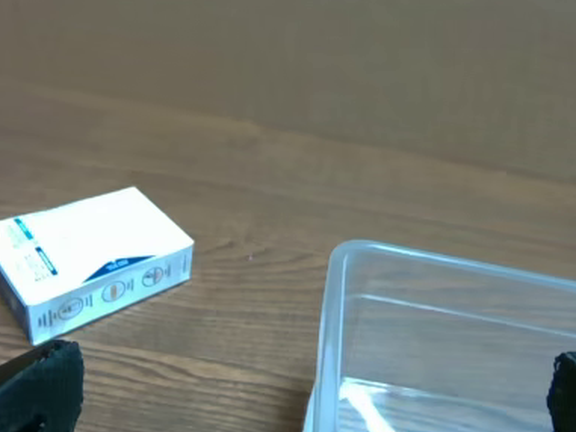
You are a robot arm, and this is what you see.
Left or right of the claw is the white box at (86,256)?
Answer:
left
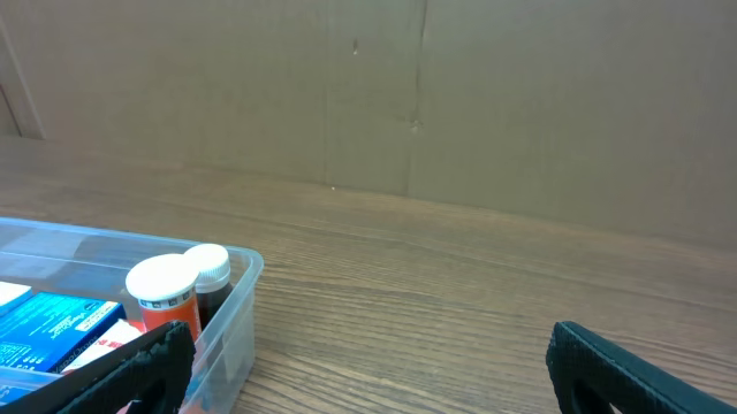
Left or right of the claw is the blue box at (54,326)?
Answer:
left
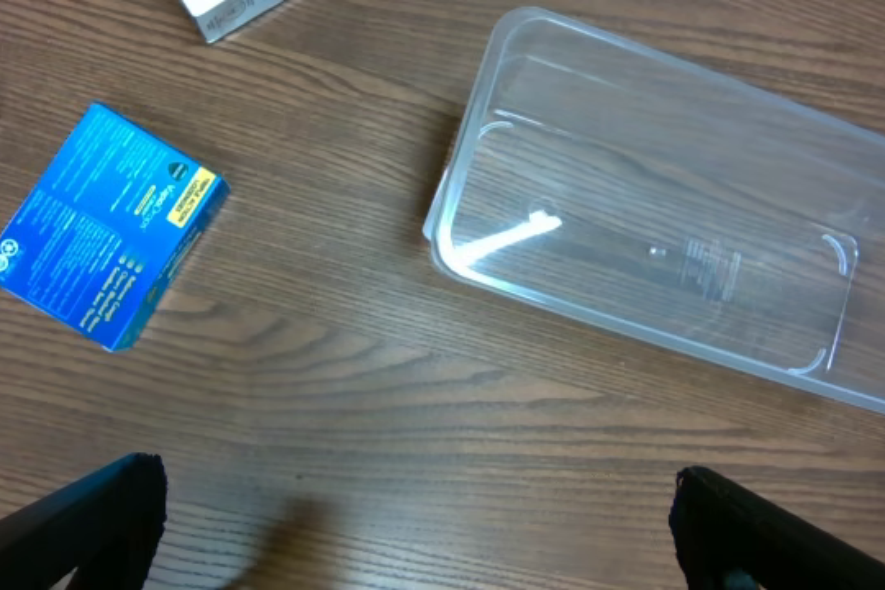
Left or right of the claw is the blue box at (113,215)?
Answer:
left
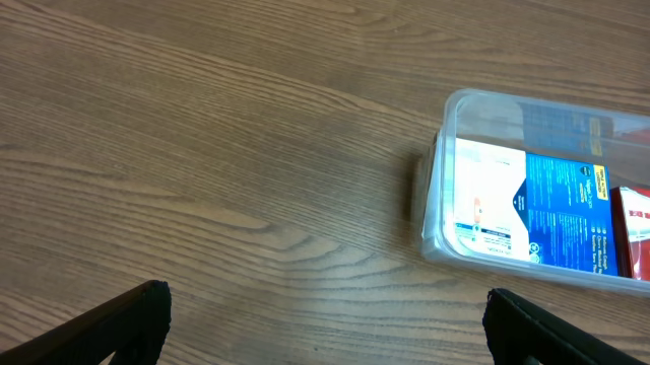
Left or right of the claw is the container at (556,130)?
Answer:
right
